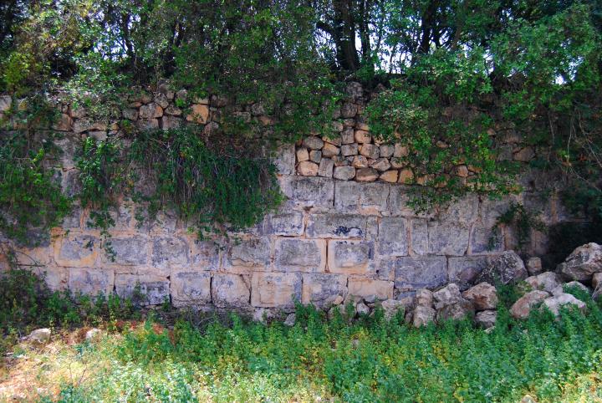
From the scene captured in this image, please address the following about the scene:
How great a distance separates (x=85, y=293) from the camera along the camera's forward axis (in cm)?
545

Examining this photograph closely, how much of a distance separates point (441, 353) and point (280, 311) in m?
1.86

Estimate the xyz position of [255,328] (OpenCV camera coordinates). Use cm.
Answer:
(-43, 121, 491)

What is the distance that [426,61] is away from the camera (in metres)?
5.33

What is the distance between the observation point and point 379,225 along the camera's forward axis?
5.82 meters

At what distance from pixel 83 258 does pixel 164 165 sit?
1.32m

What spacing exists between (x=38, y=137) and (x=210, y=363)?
298 centimetres

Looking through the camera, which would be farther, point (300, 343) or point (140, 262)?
point (140, 262)

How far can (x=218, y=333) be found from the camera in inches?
192

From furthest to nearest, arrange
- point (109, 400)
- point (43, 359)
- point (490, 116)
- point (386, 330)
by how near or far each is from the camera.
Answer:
1. point (490, 116)
2. point (386, 330)
3. point (43, 359)
4. point (109, 400)

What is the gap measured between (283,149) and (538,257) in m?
3.26

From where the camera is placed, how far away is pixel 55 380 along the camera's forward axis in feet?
12.5

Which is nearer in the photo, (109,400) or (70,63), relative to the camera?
(109,400)

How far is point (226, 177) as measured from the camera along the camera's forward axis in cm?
534

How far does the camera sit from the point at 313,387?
3.87 meters

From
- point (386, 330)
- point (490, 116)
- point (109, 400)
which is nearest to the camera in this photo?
point (109, 400)

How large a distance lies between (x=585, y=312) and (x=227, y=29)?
4.42 metres

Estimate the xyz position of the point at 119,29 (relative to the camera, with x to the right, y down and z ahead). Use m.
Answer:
(-2.02, -1.91, 5.71)

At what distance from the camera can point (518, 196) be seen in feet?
20.3

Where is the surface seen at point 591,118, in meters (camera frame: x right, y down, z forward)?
(3.26, -0.93, 5.77)

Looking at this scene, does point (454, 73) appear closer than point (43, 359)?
No

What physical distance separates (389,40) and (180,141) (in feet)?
8.39

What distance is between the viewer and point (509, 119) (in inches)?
233
